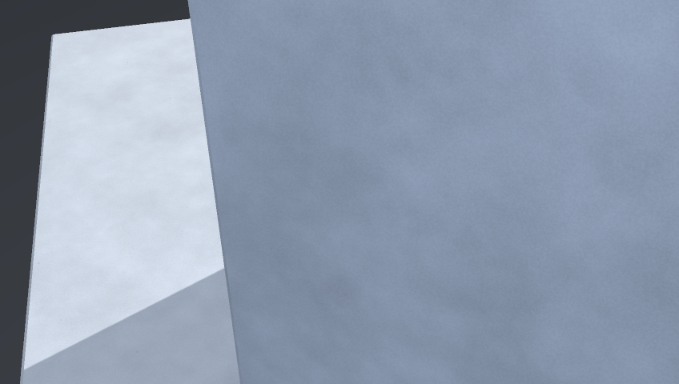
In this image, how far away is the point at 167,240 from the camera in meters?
0.637

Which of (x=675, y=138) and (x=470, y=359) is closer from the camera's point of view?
(x=675, y=138)

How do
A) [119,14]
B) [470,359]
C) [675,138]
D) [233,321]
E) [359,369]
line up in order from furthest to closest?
[119,14]
[233,321]
[359,369]
[470,359]
[675,138]

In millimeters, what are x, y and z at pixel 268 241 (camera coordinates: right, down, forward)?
(-29, 20, 416)

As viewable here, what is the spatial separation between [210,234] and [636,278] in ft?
1.174

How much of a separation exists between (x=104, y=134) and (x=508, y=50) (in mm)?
482

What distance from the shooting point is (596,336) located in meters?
0.354

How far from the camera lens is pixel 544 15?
0.294m

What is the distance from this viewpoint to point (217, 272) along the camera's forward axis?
61.2 centimetres

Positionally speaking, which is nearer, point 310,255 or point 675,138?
point 675,138

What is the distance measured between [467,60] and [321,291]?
13.8 centimetres

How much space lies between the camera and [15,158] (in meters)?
2.153

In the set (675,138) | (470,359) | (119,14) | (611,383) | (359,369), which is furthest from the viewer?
(119,14)

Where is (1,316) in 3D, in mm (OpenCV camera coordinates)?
(-594, 219, 1772)

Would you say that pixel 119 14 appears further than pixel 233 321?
Yes

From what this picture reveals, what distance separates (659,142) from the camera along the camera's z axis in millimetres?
299

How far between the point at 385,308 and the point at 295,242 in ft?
0.147

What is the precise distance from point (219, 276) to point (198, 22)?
0.879 feet

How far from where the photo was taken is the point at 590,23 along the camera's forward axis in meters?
0.289

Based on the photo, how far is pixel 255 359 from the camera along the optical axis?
0.470 metres

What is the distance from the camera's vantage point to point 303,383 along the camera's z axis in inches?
18.15

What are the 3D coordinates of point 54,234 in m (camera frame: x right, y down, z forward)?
(-0.183, 0.027, 0.645)

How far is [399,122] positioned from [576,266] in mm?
77
